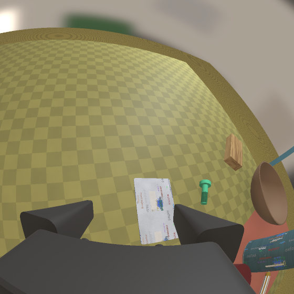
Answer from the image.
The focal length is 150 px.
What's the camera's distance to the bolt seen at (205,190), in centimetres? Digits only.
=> 20.9
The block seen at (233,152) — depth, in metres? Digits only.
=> 0.284
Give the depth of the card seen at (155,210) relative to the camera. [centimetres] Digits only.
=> 17.9
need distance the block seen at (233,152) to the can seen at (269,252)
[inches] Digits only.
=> 8.4
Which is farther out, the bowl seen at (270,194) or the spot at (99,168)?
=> bowl seen at (270,194)
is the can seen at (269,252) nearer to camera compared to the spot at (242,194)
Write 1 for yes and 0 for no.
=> 1
